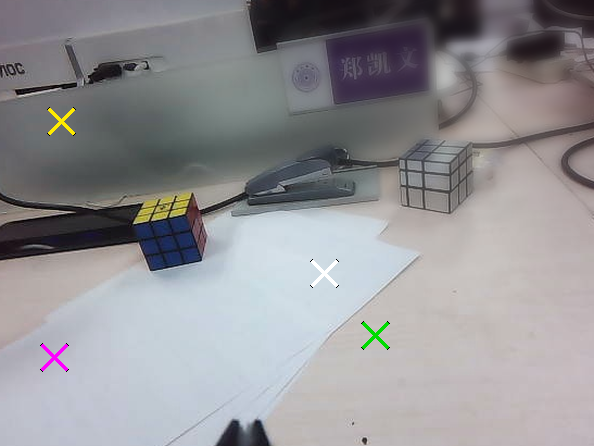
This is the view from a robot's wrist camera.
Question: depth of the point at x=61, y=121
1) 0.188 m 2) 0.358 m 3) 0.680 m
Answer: 3)

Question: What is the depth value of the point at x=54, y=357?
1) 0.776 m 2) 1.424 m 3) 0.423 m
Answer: 3)

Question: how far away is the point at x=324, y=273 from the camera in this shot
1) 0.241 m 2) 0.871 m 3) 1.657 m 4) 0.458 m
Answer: 4)

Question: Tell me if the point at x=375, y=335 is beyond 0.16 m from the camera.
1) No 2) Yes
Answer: 2)

